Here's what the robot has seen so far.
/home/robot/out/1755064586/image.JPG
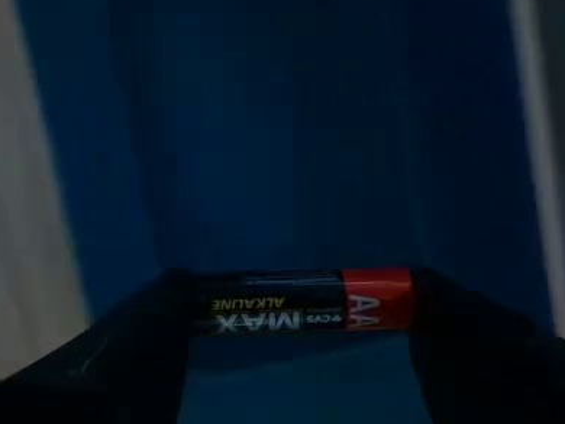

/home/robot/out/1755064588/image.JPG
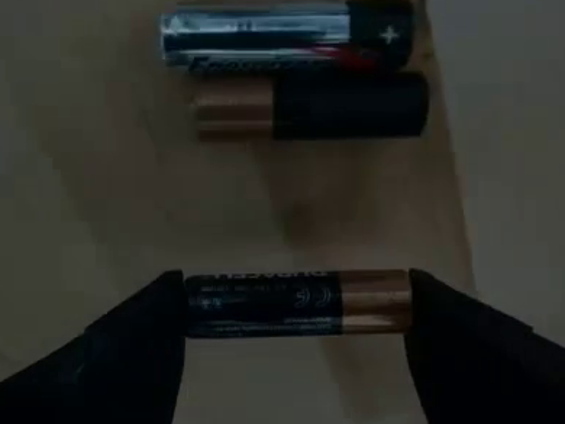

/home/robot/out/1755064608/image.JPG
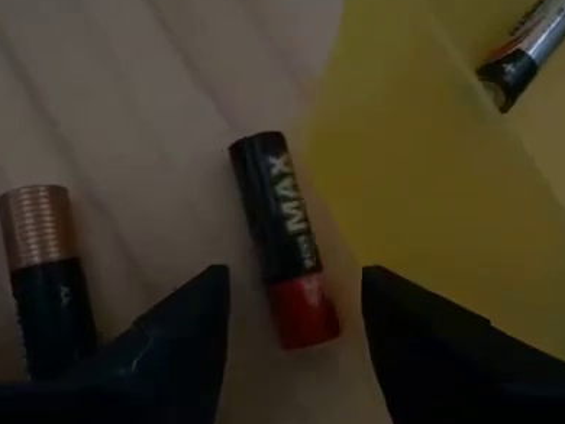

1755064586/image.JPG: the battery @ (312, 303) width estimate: 1.2 centimetres.
